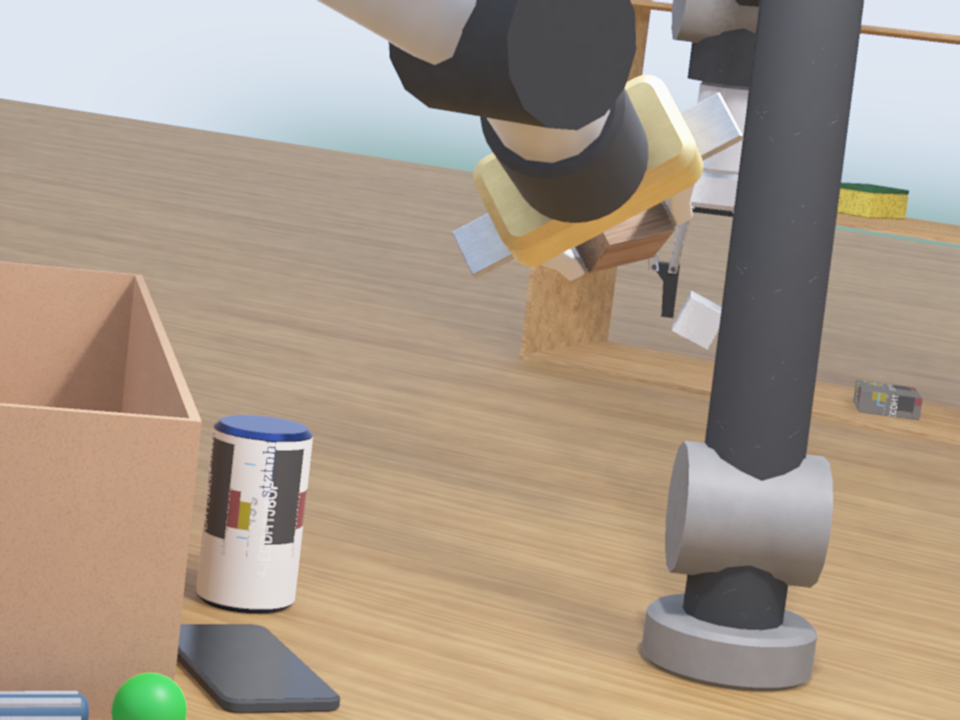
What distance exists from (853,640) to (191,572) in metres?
0.47

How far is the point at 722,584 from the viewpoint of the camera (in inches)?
56.09

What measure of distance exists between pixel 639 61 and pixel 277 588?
157.4 centimetres

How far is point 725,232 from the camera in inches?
202.74

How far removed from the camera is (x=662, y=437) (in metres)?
2.31

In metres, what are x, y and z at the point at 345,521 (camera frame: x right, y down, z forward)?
(-0.107, 0.128, 1.747)

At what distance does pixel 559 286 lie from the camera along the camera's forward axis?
9.168 feet

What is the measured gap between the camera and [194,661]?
1303mm

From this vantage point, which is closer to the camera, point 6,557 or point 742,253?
point 6,557

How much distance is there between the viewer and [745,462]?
1415mm

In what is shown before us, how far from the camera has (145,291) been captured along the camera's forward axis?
1.67 m

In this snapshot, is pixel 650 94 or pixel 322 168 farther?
pixel 322 168

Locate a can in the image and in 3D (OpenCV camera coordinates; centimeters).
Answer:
(254, 514), at (-14.7, 10.1, 143.4)

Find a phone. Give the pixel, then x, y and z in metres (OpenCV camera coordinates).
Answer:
[251,670], at (-0.135, 0.183, 1.300)

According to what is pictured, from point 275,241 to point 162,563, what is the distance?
2576 millimetres

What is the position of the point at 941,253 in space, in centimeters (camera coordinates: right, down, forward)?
(111.7, -25.8, 532.2)

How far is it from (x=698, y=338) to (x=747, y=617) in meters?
0.36

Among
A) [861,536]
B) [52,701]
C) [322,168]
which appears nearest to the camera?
[52,701]

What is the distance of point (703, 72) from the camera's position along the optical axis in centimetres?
168.5
